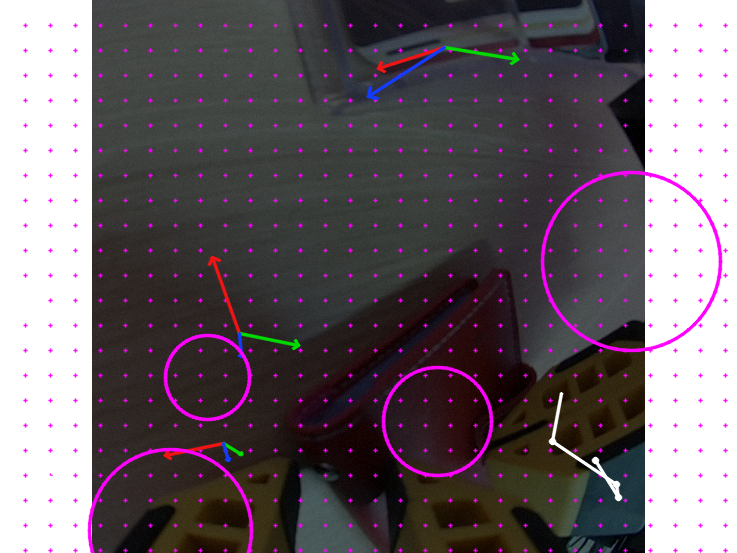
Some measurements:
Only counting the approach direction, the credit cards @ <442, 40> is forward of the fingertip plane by 24 mm.
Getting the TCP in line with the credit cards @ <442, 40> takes 20 mm to the right and 100 mm up.
